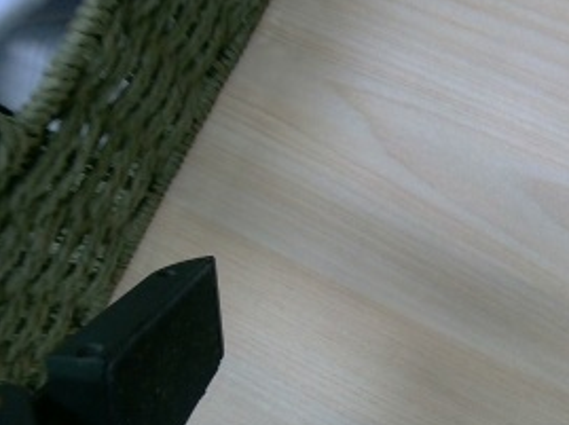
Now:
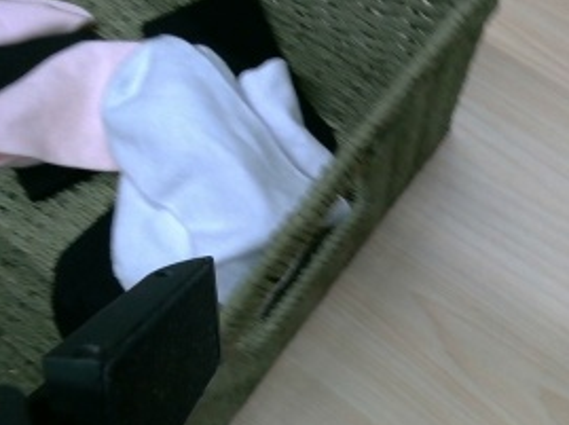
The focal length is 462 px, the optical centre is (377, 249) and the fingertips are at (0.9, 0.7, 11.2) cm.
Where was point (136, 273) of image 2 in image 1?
out of view
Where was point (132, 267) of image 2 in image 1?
out of view
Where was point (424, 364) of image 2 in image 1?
[357, 174]
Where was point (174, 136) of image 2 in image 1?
out of view
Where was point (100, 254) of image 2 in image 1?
out of view
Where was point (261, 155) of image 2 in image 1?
out of view
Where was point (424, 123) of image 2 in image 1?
out of view
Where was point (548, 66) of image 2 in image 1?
out of view
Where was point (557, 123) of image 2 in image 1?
out of view
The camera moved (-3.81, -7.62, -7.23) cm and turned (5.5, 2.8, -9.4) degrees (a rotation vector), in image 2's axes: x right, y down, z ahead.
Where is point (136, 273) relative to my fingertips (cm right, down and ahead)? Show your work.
Match in image 1: out of view, so can't triangulate
Depth ≈ 22.6 cm
Right of the camera = (x − centre x) × depth / focal length = (136 − 377) × 22.6 / 462 = -11.8 cm
Down from the camera = (y − centre y) × depth / focal length = (273 − 249) × 22.6 / 462 = 1.2 cm
From the fingertips = (right, down, depth) − fingertips = (-11.8, 1.2, 22.6) − (0.9, 0.7, 11.2) = (-12.7, 0.5, 11.4) cm
Between the fingers? no
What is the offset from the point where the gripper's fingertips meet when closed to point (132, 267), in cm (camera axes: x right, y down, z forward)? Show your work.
Match in image 1: out of view, so can't triangulate
Depth ≈ 22.7 cm
Right of the camera ≈ -12.2 cm
Down from the camera ≈ 0.9 cm
From the fingertips = (right, down, depth) − fingertips = (-12.2, 0.9, 22.7) − (0.9, 0.7, 11.2) = (-13.1, 0.2, 11.5) cm
Between the fingers? no
